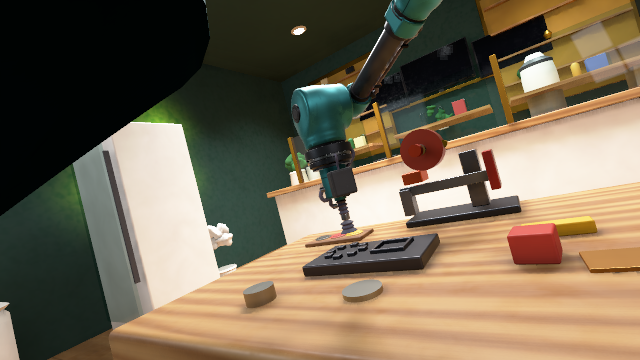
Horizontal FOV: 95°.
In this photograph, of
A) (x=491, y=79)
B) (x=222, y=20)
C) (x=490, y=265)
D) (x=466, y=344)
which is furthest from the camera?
(x=491, y=79)

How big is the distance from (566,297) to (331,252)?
1.306 ft

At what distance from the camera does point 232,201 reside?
492.8 cm

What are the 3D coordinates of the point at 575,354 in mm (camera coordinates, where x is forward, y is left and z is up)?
(215, -186, -127)

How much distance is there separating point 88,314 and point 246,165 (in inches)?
119.48

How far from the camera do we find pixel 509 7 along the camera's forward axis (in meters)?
4.329

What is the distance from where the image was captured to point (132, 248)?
2.313 m

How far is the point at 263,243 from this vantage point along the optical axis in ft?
17.303

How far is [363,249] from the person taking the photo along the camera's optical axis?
0.578 metres

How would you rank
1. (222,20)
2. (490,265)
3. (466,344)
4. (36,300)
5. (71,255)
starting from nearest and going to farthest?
(466,344), (490,265), (36,300), (71,255), (222,20)

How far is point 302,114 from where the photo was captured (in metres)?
0.406

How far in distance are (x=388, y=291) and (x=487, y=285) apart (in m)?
0.124

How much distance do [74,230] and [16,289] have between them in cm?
66.2

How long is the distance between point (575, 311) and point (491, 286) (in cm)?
9.0

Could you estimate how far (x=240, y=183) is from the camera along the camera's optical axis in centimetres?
515.9

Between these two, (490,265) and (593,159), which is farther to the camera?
(593,159)

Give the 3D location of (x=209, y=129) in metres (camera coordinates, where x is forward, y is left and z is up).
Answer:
(4.883, 1.832, 0.837)

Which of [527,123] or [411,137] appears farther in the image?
[527,123]

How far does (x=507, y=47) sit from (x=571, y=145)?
2.739m

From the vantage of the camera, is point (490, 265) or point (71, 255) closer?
point (490, 265)

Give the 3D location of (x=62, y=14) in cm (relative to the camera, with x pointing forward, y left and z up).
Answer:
(4.6, 4.0, 2.6)

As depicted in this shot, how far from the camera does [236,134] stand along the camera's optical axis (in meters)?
5.346

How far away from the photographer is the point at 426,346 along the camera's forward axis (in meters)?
0.269
